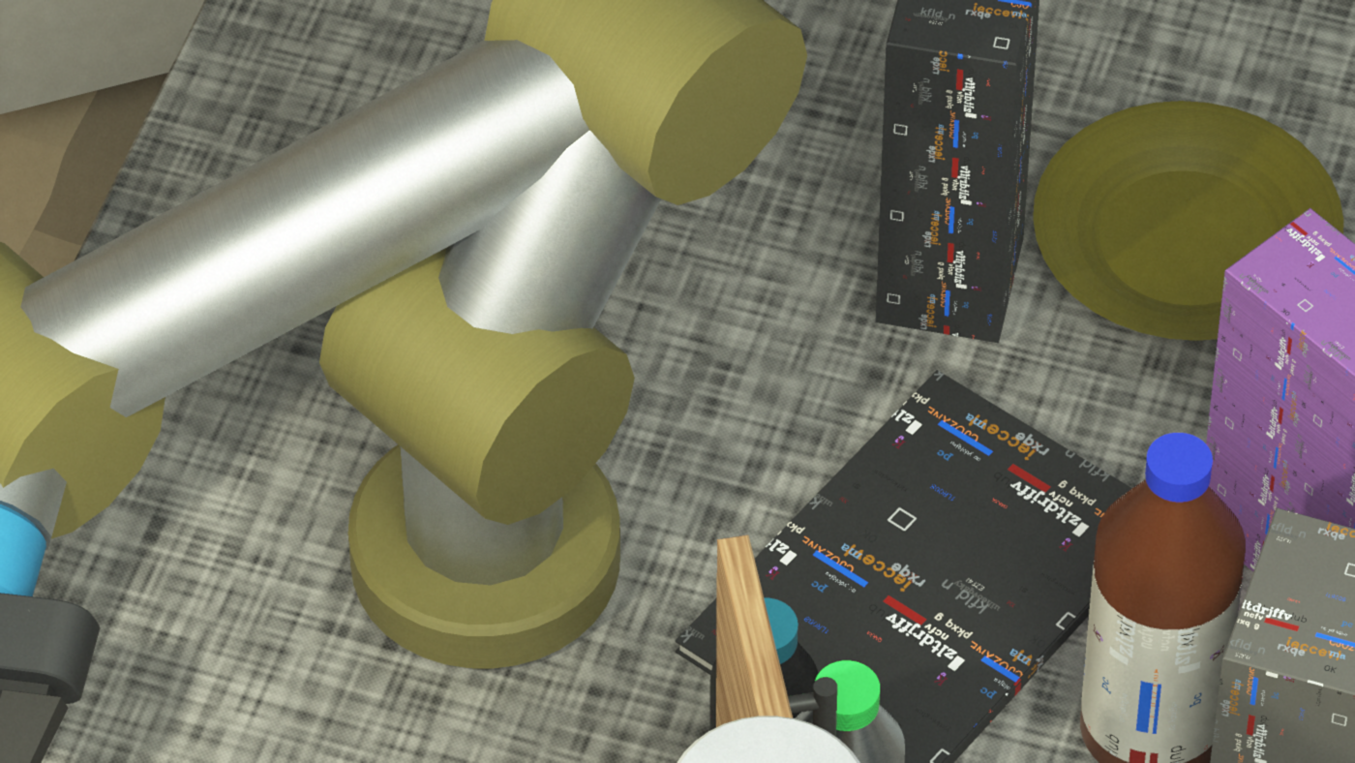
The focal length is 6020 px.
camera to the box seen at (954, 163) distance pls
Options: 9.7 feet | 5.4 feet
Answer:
9.7 feet
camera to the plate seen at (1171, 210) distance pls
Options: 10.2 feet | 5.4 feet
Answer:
10.2 feet
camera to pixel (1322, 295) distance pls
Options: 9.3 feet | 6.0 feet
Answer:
9.3 feet
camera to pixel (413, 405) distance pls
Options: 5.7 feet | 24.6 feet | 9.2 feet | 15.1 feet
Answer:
9.2 feet
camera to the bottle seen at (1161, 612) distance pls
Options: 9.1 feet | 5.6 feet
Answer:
9.1 feet
